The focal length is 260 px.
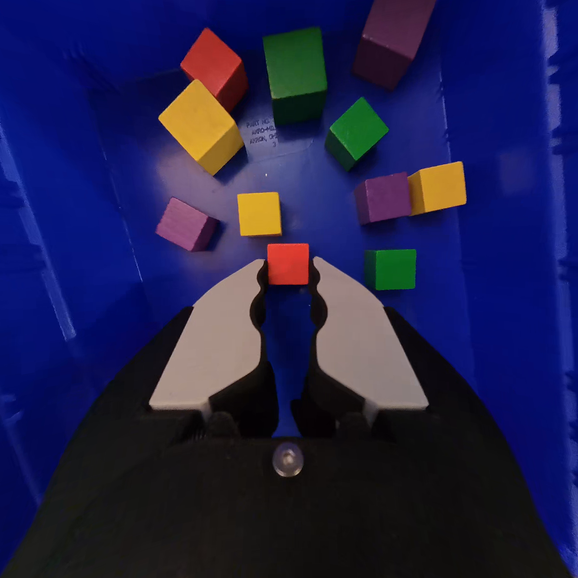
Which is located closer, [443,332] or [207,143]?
[207,143]

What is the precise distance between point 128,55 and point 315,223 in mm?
120

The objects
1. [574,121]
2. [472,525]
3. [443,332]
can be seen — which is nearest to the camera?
[472,525]

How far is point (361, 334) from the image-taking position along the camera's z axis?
0.269 ft

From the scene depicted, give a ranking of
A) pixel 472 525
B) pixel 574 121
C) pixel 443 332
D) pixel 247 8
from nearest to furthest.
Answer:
pixel 472 525 < pixel 574 121 < pixel 247 8 < pixel 443 332

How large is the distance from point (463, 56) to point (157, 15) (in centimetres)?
13.4

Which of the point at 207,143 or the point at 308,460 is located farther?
the point at 207,143

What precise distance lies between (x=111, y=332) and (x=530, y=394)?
7.96 inches

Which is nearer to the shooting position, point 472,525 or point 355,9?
point 472,525

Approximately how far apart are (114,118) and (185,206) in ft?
0.22

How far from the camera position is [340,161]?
13.4 centimetres

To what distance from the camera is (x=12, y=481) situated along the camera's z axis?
78 millimetres

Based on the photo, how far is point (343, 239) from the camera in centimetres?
14.5

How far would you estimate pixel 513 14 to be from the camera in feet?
0.30

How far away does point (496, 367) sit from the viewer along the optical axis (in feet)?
0.46

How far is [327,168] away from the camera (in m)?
0.14

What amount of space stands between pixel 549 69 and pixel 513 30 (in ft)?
0.08

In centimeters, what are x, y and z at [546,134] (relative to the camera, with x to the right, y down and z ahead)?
(9.3, -5.6, 9.1)

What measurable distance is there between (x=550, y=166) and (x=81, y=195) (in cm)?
19.4

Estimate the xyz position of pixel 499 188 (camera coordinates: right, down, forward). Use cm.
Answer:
(9.3, -4.5, 11.3)

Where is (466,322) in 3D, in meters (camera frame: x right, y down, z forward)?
(0.105, 0.019, 0.152)

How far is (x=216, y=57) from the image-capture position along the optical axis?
11.0 cm

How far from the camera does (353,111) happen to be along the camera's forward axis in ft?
0.38
